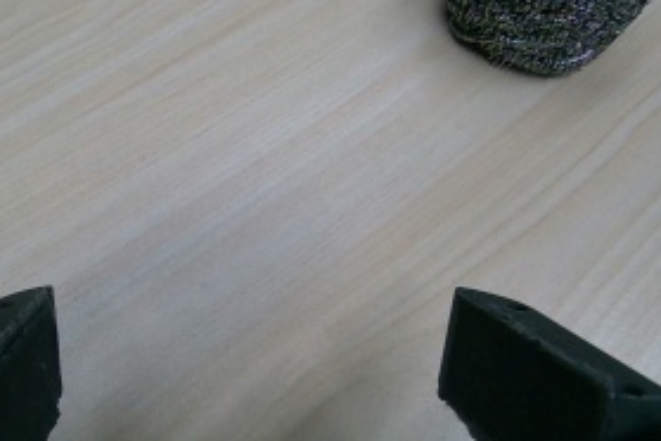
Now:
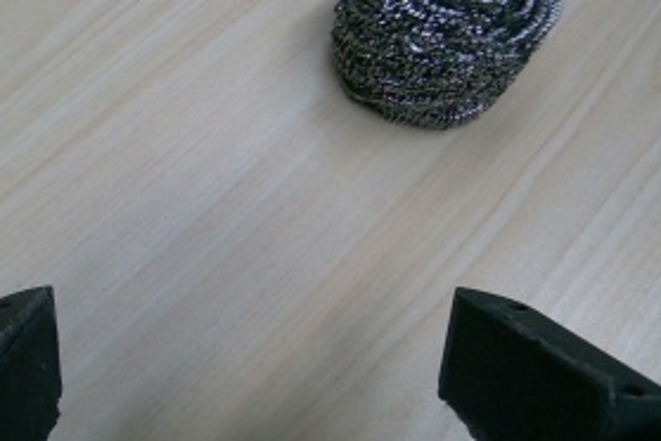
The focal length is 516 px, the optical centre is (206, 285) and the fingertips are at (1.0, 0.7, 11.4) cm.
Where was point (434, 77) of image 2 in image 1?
[553, 13]
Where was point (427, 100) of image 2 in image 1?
[539, 40]
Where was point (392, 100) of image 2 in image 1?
[503, 39]
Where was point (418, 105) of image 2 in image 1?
[529, 45]
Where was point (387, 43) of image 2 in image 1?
out of view
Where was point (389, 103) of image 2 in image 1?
[500, 42]
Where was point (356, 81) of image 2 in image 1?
[469, 22]
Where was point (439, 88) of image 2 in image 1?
[554, 26]
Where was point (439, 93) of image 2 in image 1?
[553, 32]
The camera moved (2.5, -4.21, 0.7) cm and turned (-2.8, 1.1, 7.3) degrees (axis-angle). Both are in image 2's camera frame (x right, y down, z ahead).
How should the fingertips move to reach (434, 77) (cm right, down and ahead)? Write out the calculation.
Same point in image 1: (553, 13)
Lens distortion: small
Without the rotation = (553, 13) rotated by (2.8, -1.1, -7.3) degrees = (509, -59)
Parallax in y = -59 − 77 = -136 px
Pixels from centre = -59 − 285 = -344 px
Depth = (focal length × move down − pixels from centre × move ahead) / parallax = (516 × (-4.21) − (-344) × 0.7) / (-136) = (-2172.36 − (-240.8)) / (-136) = -1931.56 / (-136) = 14.2 cm
Right of the camera = (x − centre x) × depth / focal length = (434 − 206) × 14.2 / 516 = 6.3 cm
Down from the camera = (y − centre y) × depth / focal length = (77 − 285) × 14.2 / 516 = -5.7 cm
From the fingertips = (right, down, depth) − fingertips = (6.3, -5.7, 14.2) − (1.0, 0.7, 11.4) = (5.3, -6.4, 2.8) cm
If I closed now, would that point be between the fingertips? no
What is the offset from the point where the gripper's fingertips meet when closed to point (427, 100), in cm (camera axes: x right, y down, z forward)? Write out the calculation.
Same point in image 1: (539, 40)
Lens distortion: small
Without the rotation = (539, 40) rotated by (2.8, -1.1, -7.3) degrees = (498, -29)
Parallax in y = -29 − 100 = -129 px
Pixels from centre = -29 − 285 = -314 px
Depth = (focal length × move down − pixels from centre × move ahead) / parallax = (516 × (-4.21) − (-314) × 0.7) / (-129) = (-2172.36 − (-219.8)) / (-129) = -1952.56 / (-129) = 15.1 cm
Right of the camera = (x − centre x) × depth / focal length = (427 − 206) × 15.1 / 516 = 6.5 cm
Down from the camera = (y − centre y) × depth / focal length = (100 − 285) × 15.1 / 516 = -5.4 cm
From the fingertips = (right, down, depth) − fingertips = (6.5, -5.4, 15.1) − (1.0, 0.7, 11.4) = (5.5, -6.1, 3.7) cm
If I closed now, would that point be between the fingertips? no
